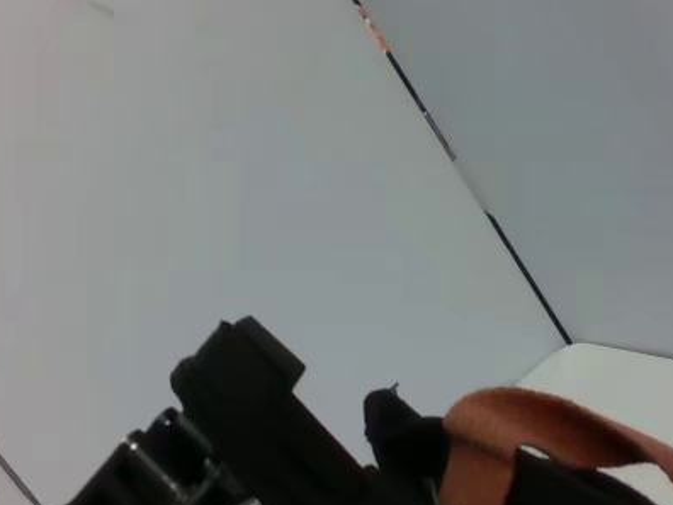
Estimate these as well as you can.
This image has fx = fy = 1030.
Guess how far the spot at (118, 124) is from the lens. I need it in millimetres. The camera is 735 millimetres from the spot at (118, 124).
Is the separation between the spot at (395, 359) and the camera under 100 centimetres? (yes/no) Yes.
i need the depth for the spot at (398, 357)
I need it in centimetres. Roughly 81.9 centimetres.
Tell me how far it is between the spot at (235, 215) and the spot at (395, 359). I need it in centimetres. Best guess: 17.4 centimetres.
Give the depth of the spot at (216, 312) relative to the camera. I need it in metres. Close to 0.767 metres.
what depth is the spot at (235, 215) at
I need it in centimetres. Approximately 76.8 centimetres.
